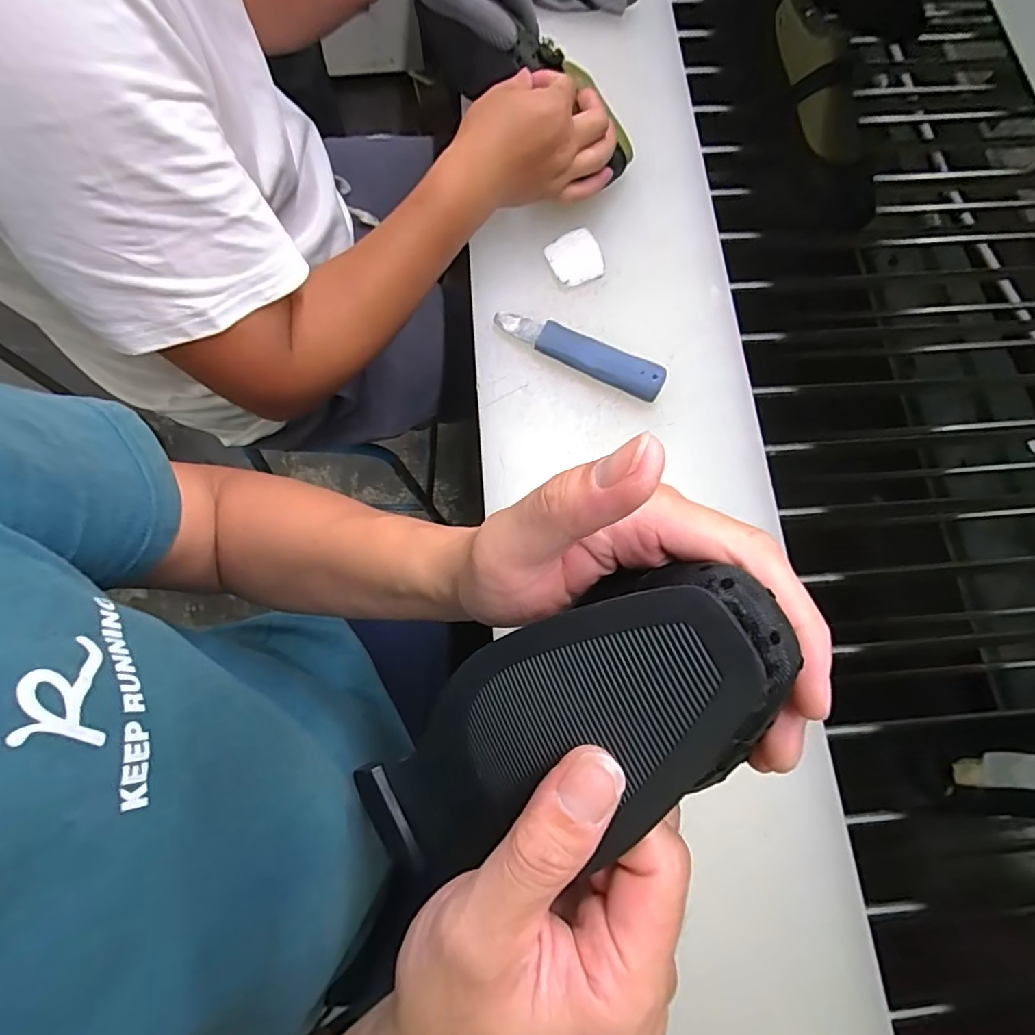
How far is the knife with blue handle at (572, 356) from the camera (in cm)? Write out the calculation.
Opposite edges: (494, 317), (663, 387)
True size ≈ 16.0 cm
Apparent size = √((663 - 494)² + (387 - 317)²) = 183 px
Focal length ≈ 540 px
Distance = focal length × true size / apparent size = 540 × 16.0 / 183 = 47.2 cm
